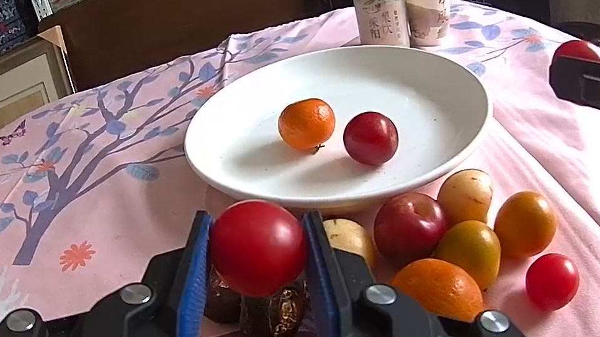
Prompt: if the fingers only open to 70 mm, is the red plum @ (370, 138) too wide for them? Return a boolean.
Response: False

Prompt: The orange @ (306, 124) stays put; if you carried the white plate @ (460, 87) there, would you move it right or left across the image?
Response: Left

Prompt: Can you confirm whether the orange @ (306, 124) is wider than 20 mm? Return a boolean.
Response: True

Prompt: The white plate @ (460, 87) is staying where it is; to get the red tomato @ (258, 246) there, must it go farther from the camera or closer to it?
Response: Farther

Prompt: To get to the white plate @ (460, 87), must the red tomato @ (258, 246) move right or left in the picture?
Response: Right

Prompt: Toward the red plum @ (370, 138): must the red tomato @ (258, 246) shift left or right in the frame?
Response: Right

